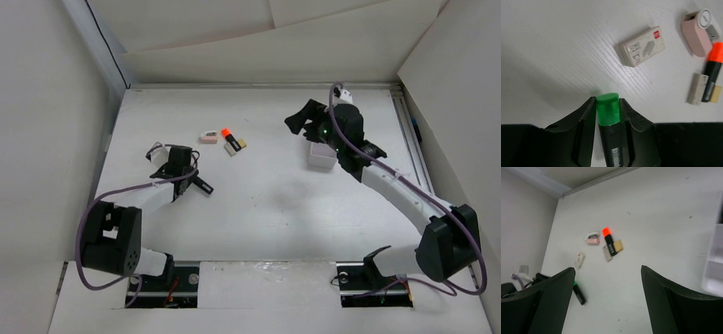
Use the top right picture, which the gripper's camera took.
How big is the grey eraser block seen at (x=697, y=88) along its longest side?
Around 5.3 centimetres.
narrower than 4 centimetres, the grey eraser block seen at (x=697, y=88)?
Yes.
Which one is more distant from the lens: the beige block seen at (x=716, y=94) or the green cap seen at (x=608, y=110)?
The beige block.
Which is the more distant of the small white printed box seen at (x=642, y=46) and the grey eraser block seen at (x=697, y=88)?
The grey eraser block.
